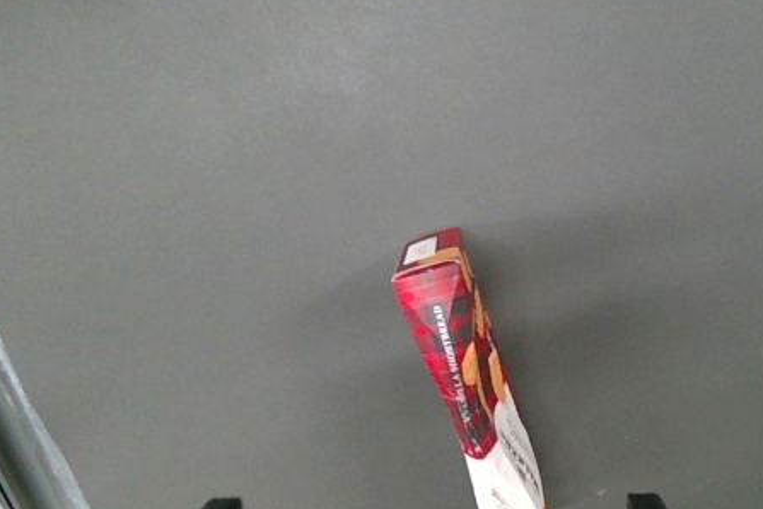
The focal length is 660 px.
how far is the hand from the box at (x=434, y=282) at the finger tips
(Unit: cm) about 23.1 centimetres
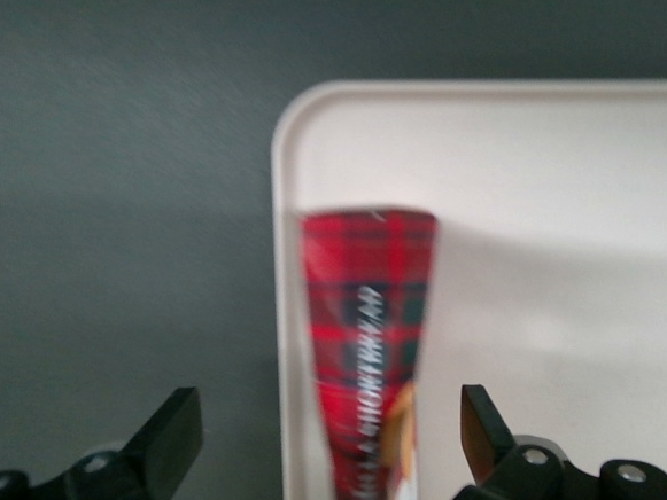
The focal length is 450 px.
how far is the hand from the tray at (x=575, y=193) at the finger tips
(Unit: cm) about 15.7 centimetres
